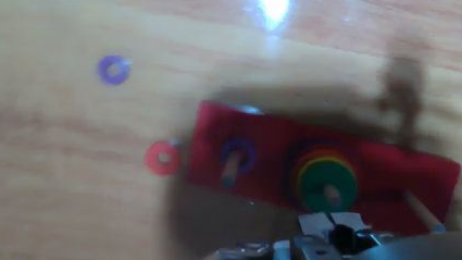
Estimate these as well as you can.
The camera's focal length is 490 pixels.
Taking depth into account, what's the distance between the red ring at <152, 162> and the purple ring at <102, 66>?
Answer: 0.084 m
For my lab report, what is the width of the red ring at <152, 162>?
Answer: 0.027 m
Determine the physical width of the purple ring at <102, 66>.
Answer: 0.025 m
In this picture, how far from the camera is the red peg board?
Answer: 0.372 m
